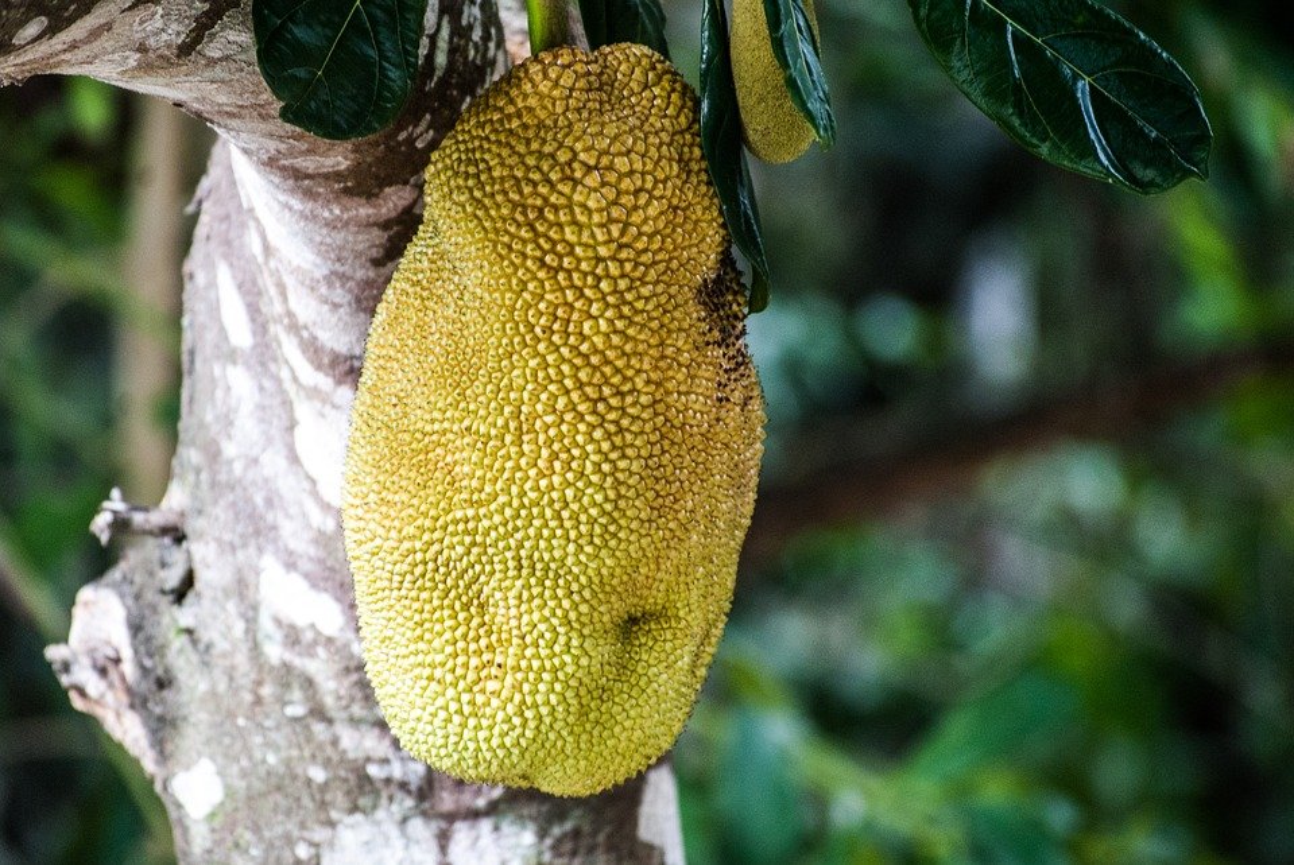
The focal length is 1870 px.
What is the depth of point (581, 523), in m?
1.017
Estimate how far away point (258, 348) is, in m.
1.155
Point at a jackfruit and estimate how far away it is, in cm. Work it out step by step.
Location: (553, 433)
Endpoints: (520, 783), (591, 55)
Span in the image = √((591 − 520)² + (783 − 55)²) = 731 px
Physical span ≈ 40.0 cm
Distance from the camera = focal length × physical span / span in the image = 1870 × 40.0 / 731 = 102.3 cm
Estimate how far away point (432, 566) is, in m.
1.024
